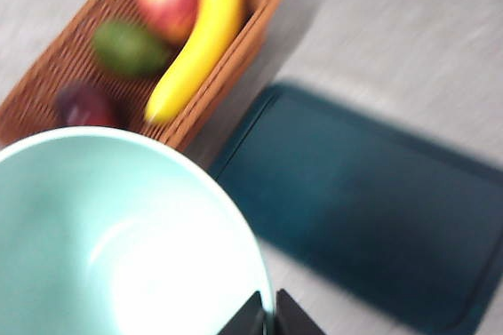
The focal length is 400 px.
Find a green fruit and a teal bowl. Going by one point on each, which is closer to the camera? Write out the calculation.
Green fruit: at (125, 48), depth ~ 39.2 cm
Teal bowl: at (120, 258), depth ~ 17.1 cm
Compare the depths: 17.1 < 39.2
Closer: teal bowl
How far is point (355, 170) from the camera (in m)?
0.368
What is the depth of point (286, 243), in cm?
35.7
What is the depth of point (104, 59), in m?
0.406
